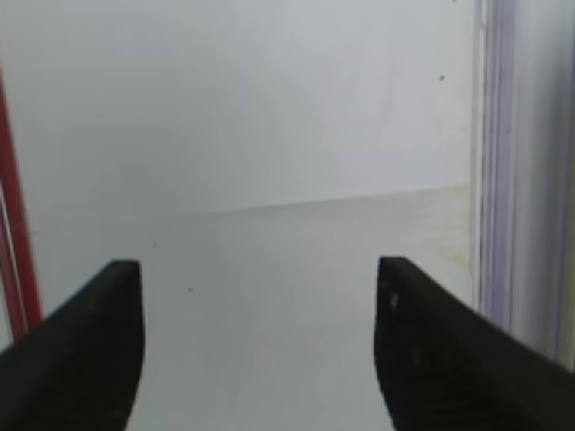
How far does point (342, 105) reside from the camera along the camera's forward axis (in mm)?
195

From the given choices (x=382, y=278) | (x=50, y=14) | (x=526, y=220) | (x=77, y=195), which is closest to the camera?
(x=382, y=278)

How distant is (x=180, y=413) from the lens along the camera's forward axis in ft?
0.742

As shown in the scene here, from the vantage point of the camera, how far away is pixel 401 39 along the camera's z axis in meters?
0.191

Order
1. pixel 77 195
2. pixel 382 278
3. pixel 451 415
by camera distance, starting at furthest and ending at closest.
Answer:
pixel 77 195 → pixel 382 278 → pixel 451 415

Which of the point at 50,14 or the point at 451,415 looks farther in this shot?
the point at 50,14

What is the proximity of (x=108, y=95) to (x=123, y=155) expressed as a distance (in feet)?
0.065

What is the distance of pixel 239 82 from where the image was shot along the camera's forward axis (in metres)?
0.188

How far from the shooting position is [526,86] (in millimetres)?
202

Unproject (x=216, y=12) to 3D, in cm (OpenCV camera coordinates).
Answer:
(-2.2, -6.2, 17.9)

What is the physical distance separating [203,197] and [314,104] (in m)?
0.048

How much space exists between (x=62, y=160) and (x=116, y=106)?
25 millimetres

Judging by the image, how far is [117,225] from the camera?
198mm

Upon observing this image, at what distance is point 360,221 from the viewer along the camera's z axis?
210mm

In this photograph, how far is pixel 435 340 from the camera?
0.090 m

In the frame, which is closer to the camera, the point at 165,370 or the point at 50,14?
the point at 50,14

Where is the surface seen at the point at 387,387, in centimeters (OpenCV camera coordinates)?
(1.8, 3.2, 11.6)

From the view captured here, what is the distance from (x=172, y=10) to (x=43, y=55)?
42mm

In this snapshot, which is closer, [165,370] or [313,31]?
[313,31]

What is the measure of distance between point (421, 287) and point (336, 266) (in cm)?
11.1

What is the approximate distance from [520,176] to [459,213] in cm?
2.4

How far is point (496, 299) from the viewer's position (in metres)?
0.228

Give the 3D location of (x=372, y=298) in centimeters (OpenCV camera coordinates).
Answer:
(3.1, 3.0, 22.1)
